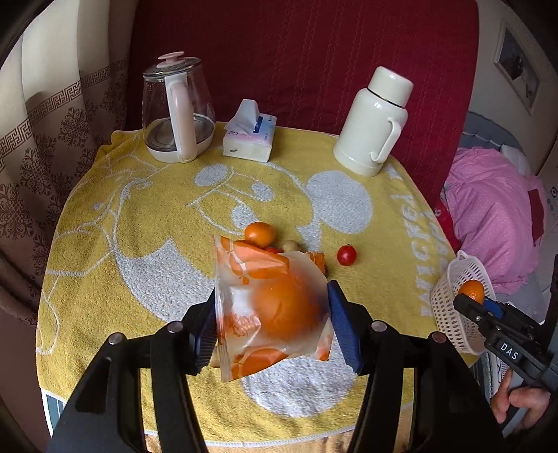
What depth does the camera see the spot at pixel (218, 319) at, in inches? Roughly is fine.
Estimated at 4 in.
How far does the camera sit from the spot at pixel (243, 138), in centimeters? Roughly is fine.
Somewhere near 37 cm.
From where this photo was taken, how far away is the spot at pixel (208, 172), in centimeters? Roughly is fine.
The spot at pixel (208, 172) sits about 37 cm away.
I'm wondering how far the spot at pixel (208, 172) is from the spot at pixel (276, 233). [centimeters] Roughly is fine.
17 cm or so.
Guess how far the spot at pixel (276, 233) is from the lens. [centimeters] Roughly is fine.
32 cm, roughly.
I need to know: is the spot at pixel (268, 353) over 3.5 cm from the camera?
yes
